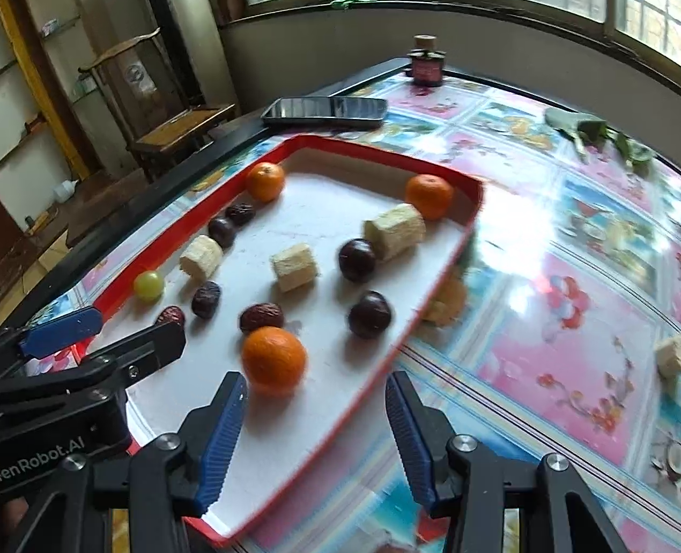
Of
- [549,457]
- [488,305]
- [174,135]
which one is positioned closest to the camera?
[549,457]

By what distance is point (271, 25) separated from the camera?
131.1cm

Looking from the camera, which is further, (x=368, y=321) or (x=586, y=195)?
(x=586, y=195)

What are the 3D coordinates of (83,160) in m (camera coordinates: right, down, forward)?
(-1.457, -0.709, 1.393)

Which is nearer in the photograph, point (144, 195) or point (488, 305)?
point (488, 305)

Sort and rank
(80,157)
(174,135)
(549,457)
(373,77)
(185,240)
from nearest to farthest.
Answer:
1. (549,457)
2. (185,240)
3. (373,77)
4. (174,135)
5. (80,157)

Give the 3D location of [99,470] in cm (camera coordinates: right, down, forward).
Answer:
(-6.2, 5.0, 5.8)

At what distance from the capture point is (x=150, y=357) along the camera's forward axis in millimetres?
108

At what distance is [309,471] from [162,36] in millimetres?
1929

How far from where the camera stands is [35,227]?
1.230 meters

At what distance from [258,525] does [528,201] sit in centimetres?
32.5

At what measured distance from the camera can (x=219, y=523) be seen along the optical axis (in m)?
0.130

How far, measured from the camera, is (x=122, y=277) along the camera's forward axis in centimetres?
22.3

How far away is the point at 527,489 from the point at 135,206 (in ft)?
1.386

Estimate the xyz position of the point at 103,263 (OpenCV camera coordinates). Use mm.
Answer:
(-250, -18, 285)

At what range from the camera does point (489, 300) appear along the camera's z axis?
0.676 ft

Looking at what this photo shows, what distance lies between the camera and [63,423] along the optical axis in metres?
0.059

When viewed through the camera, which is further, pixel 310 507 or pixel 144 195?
pixel 144 195

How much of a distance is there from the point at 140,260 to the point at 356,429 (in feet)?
0.684

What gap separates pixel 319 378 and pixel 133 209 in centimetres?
30.7

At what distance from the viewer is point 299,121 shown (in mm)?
398

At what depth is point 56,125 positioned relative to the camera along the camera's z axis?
3.788ft

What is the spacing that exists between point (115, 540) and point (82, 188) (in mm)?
1992
